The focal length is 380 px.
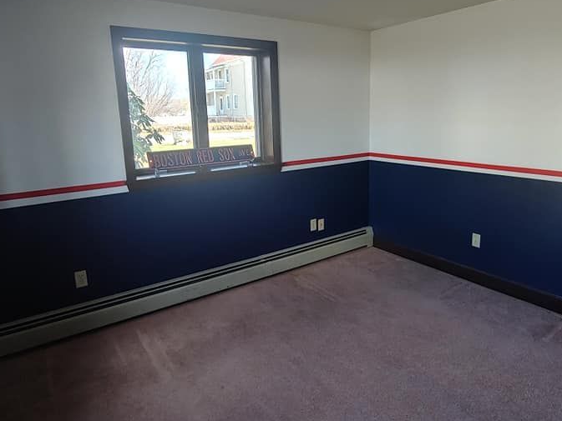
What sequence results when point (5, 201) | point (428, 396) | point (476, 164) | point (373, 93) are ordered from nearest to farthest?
point (428, 396), point (5, 201), point (476, 164), point (373, 93)

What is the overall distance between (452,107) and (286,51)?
1.55 meters

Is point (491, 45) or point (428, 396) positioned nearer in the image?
point (428, 396)

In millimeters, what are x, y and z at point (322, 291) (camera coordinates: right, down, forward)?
(360, 674, 3241)

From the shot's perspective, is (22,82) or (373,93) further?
(373,93)

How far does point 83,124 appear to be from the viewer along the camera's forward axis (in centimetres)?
257

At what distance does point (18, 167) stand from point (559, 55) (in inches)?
144

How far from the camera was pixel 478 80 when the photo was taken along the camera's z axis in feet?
9.65

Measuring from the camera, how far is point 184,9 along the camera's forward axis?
108 inches

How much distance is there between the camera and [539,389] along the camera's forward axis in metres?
2.03

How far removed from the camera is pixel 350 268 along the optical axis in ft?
12.1

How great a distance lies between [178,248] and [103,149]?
934mm

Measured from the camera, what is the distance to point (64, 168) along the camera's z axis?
2574 mm

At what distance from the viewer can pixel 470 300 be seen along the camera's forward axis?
298 centimetres

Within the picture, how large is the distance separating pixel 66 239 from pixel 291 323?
5.44 ft

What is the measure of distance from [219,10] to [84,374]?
105 inches

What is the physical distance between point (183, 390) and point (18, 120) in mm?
1903

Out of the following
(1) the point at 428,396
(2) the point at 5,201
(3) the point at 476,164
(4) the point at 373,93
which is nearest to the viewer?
(1) the point at 428,396

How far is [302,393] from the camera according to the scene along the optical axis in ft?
6.98

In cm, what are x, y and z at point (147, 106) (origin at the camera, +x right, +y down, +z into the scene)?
(-100, -80, 284)

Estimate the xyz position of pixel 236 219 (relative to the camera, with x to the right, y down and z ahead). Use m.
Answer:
(-0.38, 0.07, 3.33)

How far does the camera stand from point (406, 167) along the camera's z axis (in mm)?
3695

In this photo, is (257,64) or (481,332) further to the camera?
(257,64)
